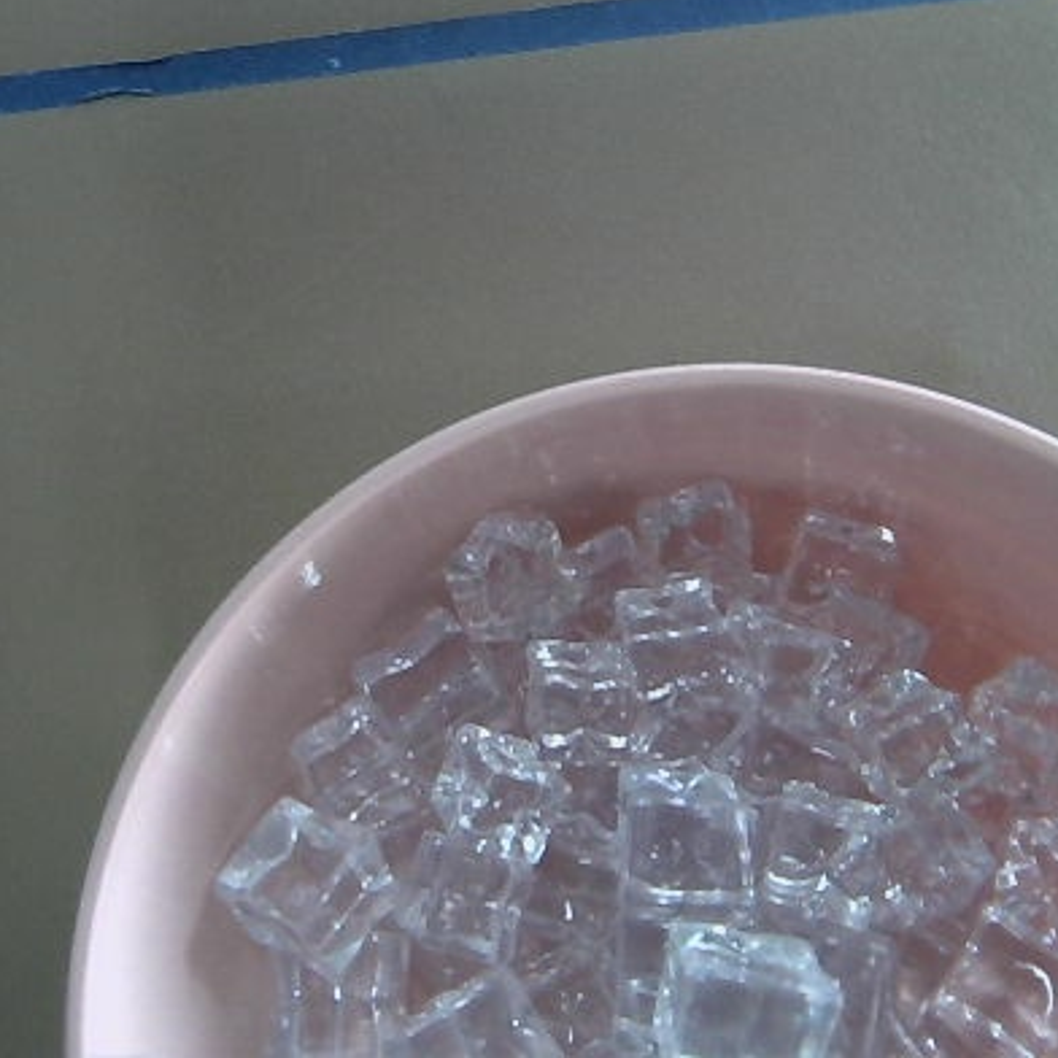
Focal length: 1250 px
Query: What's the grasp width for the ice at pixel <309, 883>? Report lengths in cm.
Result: roughly 2.9 cm
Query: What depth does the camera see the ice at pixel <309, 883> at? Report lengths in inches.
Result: roughly 9.4 in
